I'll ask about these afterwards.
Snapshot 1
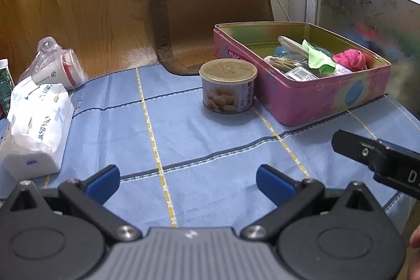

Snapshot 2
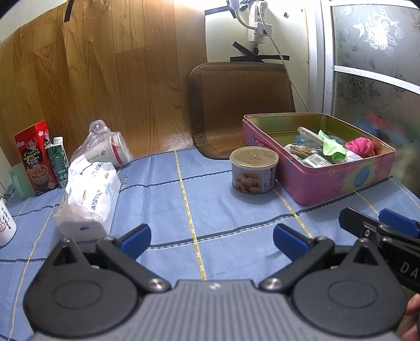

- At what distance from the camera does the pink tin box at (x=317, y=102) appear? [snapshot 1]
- 25.7 centimetres or so.
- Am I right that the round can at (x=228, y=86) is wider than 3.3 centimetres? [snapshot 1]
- Yes
